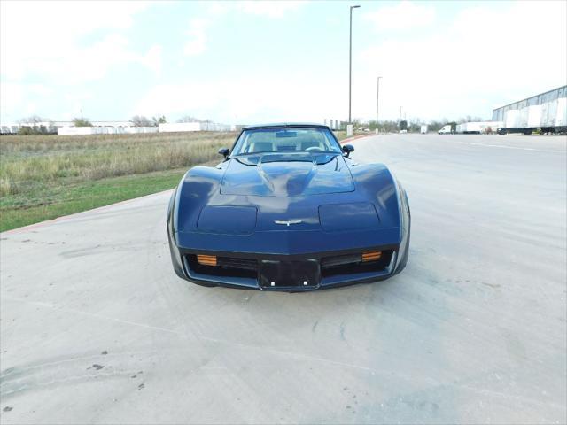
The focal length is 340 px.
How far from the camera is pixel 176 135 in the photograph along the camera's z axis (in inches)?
2089

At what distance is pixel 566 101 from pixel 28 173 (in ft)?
135

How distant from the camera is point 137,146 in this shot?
23.6 meters

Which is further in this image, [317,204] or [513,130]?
[513,130]

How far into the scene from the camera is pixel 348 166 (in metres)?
2.79

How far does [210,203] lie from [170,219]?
0.91 feet

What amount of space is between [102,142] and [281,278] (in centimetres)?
4129

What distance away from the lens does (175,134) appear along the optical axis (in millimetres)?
64188

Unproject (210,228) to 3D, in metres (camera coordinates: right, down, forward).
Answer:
(-0.43, 0.10, 1.96)

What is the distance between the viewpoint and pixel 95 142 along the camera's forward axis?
124 ft

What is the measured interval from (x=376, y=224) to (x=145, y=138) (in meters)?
47.2

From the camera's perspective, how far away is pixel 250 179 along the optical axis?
247 cm

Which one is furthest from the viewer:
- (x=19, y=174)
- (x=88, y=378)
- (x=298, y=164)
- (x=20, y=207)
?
(x=19, y=174)

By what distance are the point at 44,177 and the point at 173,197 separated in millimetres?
9720

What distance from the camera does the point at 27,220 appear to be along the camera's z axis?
4613 mm

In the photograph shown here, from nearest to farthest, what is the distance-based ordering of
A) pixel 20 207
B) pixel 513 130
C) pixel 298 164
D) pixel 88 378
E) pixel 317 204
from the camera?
pixel 88 378
pixel 317 204
pixel 298 164
pixel 20 207
pixel 513 130

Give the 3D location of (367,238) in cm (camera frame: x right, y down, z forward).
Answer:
(48, 15, 191)

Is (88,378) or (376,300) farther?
(376,300)

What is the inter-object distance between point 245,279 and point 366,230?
2.46 ft

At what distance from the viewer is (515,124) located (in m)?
43.5

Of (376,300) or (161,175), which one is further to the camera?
(161,175)

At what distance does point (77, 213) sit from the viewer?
491 cm

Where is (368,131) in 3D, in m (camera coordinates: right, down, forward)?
(16.09, -15.41, 64.00)
